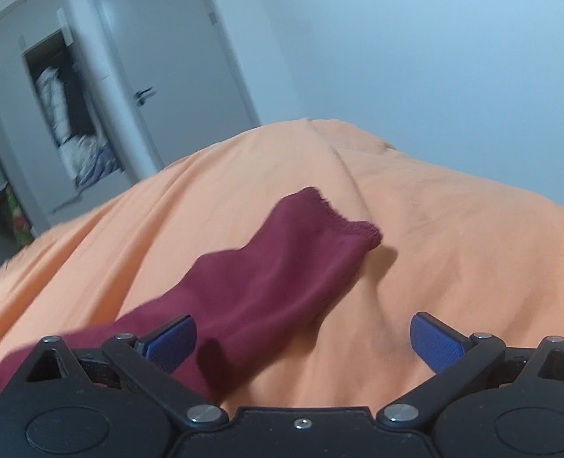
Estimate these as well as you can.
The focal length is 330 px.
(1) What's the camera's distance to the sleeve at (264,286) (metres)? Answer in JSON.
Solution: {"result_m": 0.173}
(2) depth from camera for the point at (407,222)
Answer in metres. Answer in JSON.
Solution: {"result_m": 0.187}
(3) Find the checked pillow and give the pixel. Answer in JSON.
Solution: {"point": null}
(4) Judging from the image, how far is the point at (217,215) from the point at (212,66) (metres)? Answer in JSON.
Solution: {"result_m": 2.356}
